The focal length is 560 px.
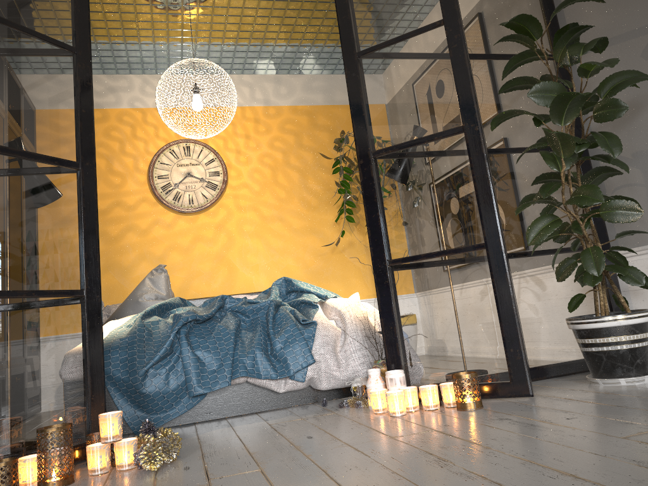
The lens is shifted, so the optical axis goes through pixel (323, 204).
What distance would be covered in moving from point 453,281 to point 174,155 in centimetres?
347

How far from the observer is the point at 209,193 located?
5281 millimetres

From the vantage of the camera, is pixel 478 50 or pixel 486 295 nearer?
pixel 486 295

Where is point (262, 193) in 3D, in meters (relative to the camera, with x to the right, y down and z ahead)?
(-0.59, -0.10, 5.45)

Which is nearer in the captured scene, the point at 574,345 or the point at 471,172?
the point at 471,172

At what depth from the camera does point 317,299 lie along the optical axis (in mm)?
3322

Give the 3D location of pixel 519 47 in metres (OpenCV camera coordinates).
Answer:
(1.15, -0.93, 3.29)

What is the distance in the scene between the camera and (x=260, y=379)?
2864mm

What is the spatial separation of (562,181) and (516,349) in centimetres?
74

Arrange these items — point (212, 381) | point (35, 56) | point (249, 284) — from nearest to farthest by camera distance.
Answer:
point (35, 56) → point (212, 381) → point (249, 284)

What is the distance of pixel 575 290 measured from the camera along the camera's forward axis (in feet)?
9.86

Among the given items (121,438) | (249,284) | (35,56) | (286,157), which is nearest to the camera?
(121,438)

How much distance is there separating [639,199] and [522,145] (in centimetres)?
65

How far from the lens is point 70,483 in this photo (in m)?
1.84

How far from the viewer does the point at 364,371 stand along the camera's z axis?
2.93 meters

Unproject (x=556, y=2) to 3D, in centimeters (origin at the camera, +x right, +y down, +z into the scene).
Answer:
(141, -123, 341)

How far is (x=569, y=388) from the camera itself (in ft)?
8.08

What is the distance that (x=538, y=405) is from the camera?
2168mm

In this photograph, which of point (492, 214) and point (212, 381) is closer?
point (492, 214)

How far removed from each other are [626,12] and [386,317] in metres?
2.01

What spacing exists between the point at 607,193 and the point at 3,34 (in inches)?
120

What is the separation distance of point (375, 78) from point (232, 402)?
6.02 feet

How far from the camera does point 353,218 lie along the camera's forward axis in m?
5.63
